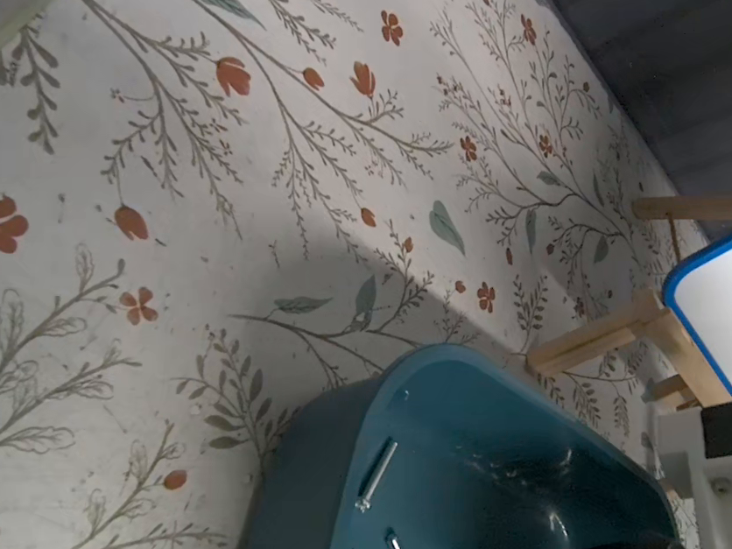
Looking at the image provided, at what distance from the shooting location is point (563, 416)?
23.7cm

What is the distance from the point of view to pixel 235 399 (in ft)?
0.694

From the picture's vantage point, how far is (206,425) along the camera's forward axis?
202mm

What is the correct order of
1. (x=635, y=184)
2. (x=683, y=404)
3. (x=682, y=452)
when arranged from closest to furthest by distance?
(x=682, y=452)
(x=683, y=404)
(x=635, y=184)

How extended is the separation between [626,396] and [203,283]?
331 millimetres

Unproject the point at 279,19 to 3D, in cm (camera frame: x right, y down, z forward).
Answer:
(-3.5, -9.8, 26.1)

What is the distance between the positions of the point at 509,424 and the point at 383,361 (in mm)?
61

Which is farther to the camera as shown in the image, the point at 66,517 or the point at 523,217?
the point at 523,217

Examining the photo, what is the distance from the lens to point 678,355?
294mm

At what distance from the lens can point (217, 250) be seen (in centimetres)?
21.9

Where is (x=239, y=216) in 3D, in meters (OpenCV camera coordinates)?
(-0.047, -0.019, 0.228)

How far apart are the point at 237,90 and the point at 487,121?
0.558 ft

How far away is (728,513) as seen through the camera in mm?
224

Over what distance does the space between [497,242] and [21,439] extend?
25.4 cm

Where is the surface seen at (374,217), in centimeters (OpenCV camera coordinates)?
(0.5, -2.3, 27.7)

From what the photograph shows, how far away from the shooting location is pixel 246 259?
226 millimetres

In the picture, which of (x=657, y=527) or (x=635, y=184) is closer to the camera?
(x=657, y=527)

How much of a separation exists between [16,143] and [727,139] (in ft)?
1.890

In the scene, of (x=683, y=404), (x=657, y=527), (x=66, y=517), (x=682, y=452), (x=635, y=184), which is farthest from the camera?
(x=635, y=184)

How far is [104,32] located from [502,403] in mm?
187

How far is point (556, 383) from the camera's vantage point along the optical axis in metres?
0.356

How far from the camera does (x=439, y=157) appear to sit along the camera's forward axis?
0.319 metres
